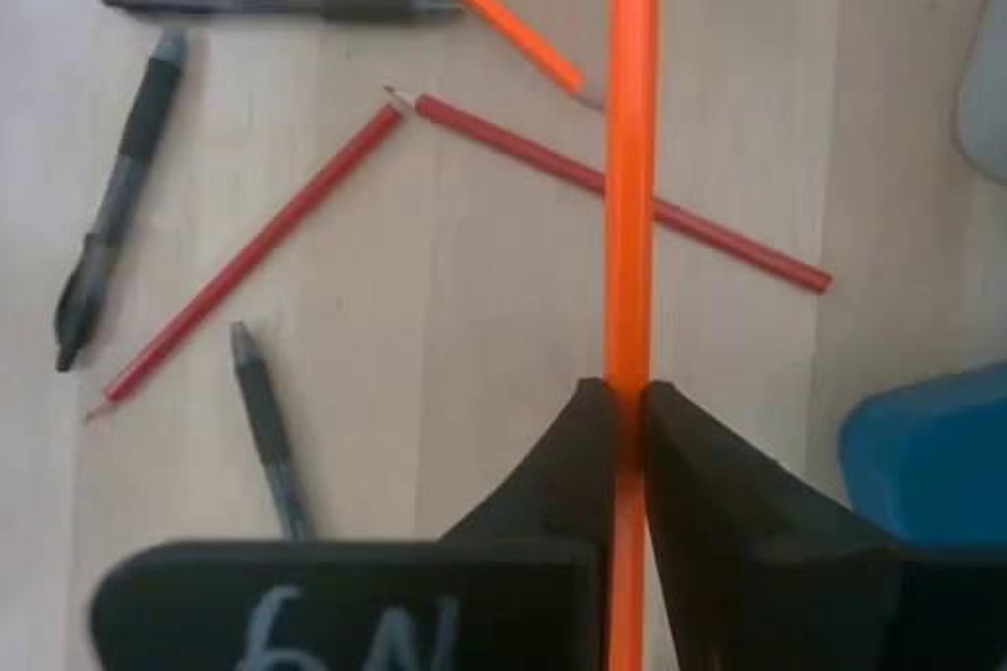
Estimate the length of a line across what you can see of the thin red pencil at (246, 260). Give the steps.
Physical span ≈ 17.5 cm
Edge pixels: (89, 419), (396, 109)
Span in pixels = √((396 - 89)² + (419 - 109)²) = 436 px
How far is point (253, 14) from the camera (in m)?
0.241
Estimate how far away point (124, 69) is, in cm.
24.7
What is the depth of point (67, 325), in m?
0.243
